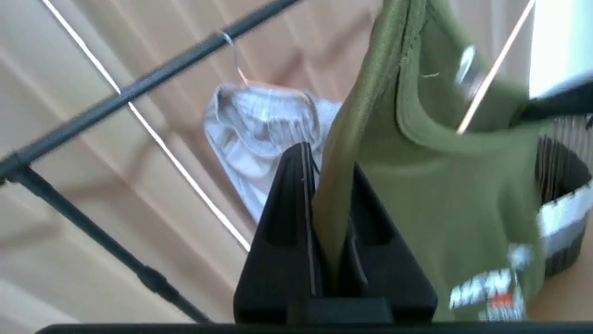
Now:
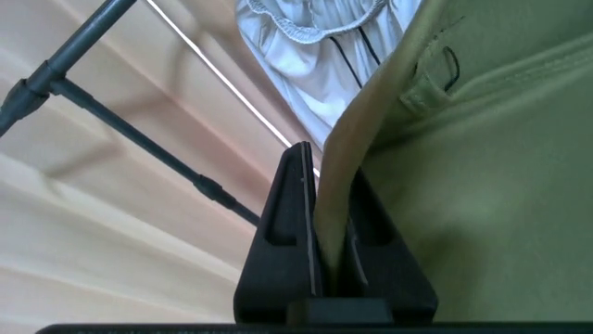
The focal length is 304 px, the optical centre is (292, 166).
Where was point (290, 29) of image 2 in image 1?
[250, 141]
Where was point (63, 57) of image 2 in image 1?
[33, 150]
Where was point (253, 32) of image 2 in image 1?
[217, 135]
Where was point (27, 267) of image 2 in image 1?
out of view
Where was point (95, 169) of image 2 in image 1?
[25, 251]
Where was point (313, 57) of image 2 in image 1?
[267, 165]
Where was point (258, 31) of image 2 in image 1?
[221, 135]
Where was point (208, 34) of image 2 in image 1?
[176, 134]
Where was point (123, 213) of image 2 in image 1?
[43, 302]
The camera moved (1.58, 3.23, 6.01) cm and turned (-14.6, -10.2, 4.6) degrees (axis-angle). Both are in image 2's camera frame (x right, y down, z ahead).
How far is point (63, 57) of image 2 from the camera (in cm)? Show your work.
In image 1: (33, 150)
Lens distortion: small
Without the rotation = (33, 150) rotated by (14.6, 10.2, -4.6) degrees = (105, 94)
Shift in x = 105 - 63 = 42 px
Pixels from centre = 105 - 292 = -187 px
Depth = (focal length * move right - pixels from centre * move ahead) / shift = (304 * 1.58 - (-187) * 6.01) / 42 = (480.32 - (-1123.87)) / 42 = 1604.19 / 42 = 38.2 cm
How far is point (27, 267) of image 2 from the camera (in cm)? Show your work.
In image 1: out of view, so can't triangulate
Estimated depth: about 67.0 cm
